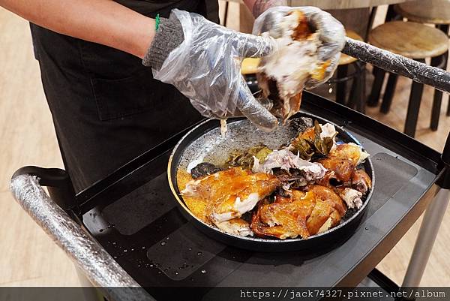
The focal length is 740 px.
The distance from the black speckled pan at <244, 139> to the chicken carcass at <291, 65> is 0.197 meters.
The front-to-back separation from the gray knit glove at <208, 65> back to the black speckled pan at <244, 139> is 0.158 meters.
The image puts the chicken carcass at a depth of 1.020 meters.
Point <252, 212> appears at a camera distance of 1.025 meters.
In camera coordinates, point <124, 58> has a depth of 1.243 meters.
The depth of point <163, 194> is 1.093 meters.
